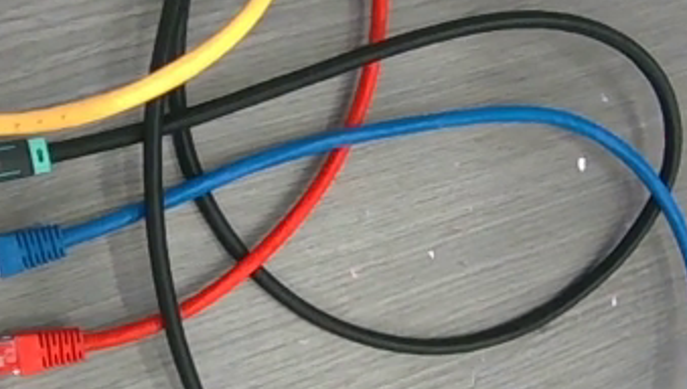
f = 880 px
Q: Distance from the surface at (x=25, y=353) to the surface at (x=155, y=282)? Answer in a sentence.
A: The distance from the surface at (x=155, y=282) to the surface at (x=25, y=353) is 4.8 cm.
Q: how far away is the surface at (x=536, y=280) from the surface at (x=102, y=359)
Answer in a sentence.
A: Measured in 3D, the distance from the surface at (x=102, y=359) to the surface at (x=536, y=280) is 18.2 cm.
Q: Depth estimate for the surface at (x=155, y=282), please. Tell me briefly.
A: The surface at (x=155, y=282) is at a depth of 28.5 cm.
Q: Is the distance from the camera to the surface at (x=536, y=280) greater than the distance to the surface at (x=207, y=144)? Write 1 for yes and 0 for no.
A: 1
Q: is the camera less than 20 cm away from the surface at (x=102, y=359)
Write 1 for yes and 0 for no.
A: 0
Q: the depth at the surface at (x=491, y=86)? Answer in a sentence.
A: In camera coordinates, the surface at (x=491, y=86) has a depth of 36.1 cm.
